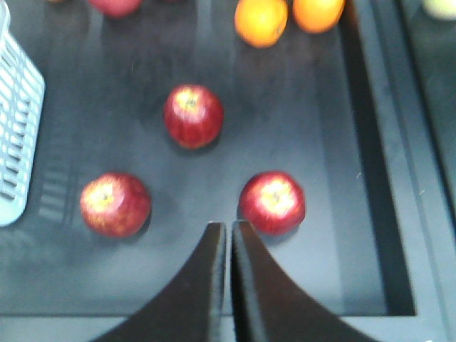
**Suppose an object were set at the exact midpoint of the dark apple and the orange @ (260, 19). Would it show up right of the dark apple in the image?
A. yes
B. no**
A

**To crop away whatever lies beyond the dark apple, on the side opposite the orange @ (260, 19), which edge of the image would you trim, left or right?
A. right
B. left**
B

**If you read the image row by row starting at the bottom edge, which of the dark apple or the orange @ (260, 19) comes up first?
A. the orange
B. the dark apple**
B

**Which side of the basket @ (21, 81) do I nudge, right or left, so it ends up farther from the middle of the image?
A. left
B. right**
B

